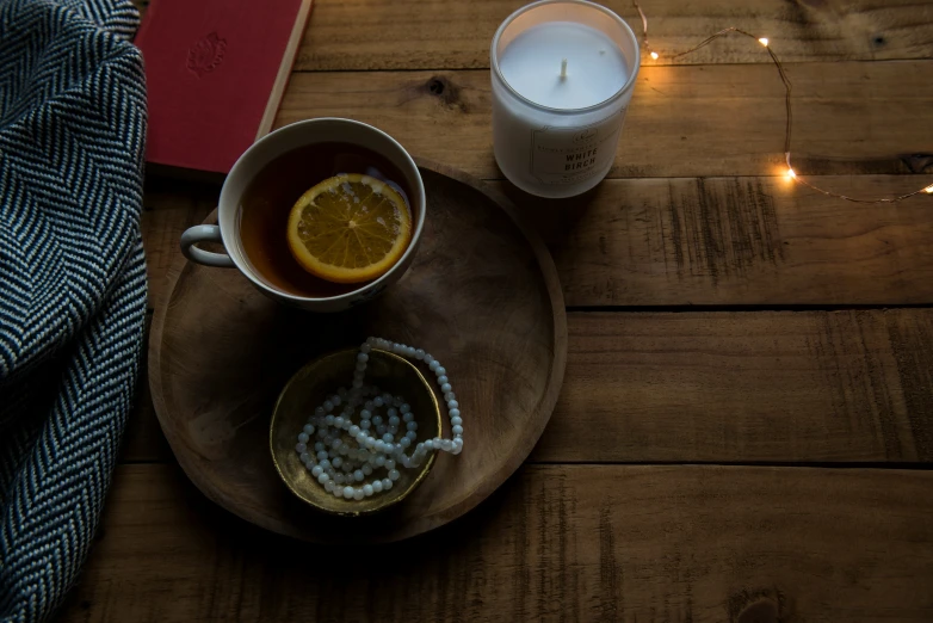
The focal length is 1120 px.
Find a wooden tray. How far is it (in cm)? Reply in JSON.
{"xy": [428, 308], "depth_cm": 64.2}
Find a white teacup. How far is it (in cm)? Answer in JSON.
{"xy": [265, 158], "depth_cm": 62.2}
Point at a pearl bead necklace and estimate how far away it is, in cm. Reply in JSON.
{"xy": [371, 431], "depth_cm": 62.5}
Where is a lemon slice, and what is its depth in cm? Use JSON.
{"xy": [350, 228], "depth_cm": 61.7}
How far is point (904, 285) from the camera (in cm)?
65.1
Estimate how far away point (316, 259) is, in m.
0.613
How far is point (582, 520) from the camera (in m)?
0.609
